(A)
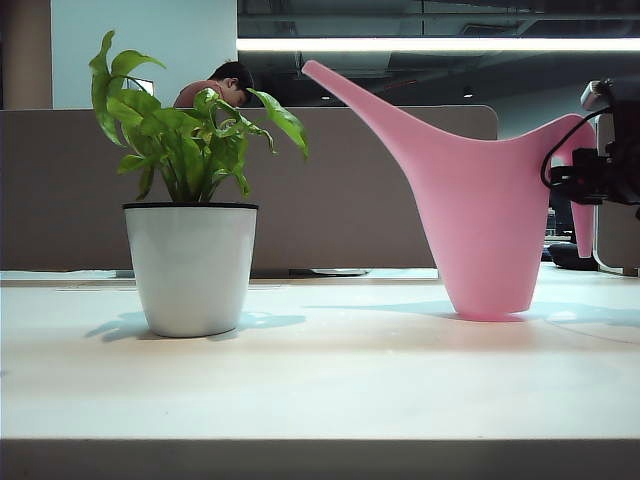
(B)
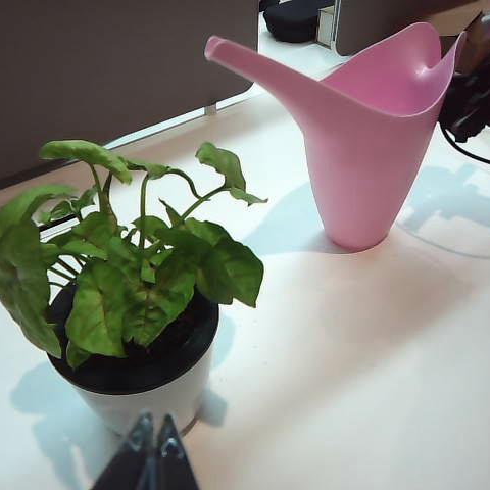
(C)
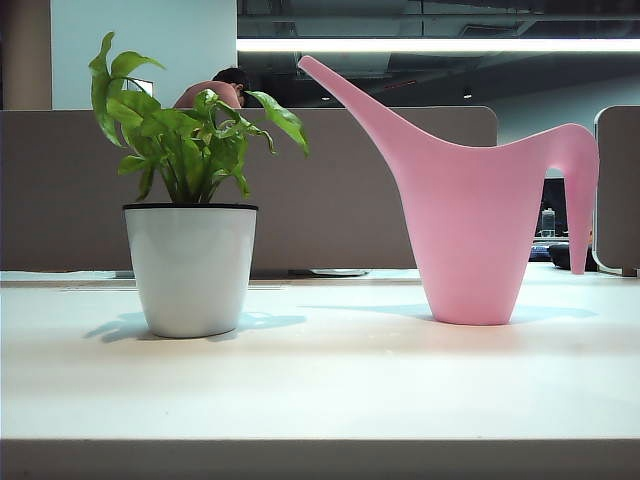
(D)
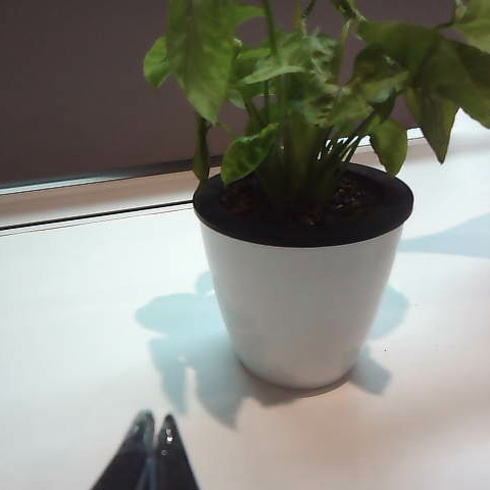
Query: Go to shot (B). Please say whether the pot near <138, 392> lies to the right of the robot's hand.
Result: no
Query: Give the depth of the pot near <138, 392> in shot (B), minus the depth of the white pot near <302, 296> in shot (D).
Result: 5.0 cm
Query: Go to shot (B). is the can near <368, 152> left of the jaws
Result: no
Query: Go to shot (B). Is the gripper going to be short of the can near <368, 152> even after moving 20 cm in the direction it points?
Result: yes
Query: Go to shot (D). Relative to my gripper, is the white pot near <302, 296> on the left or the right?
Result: right
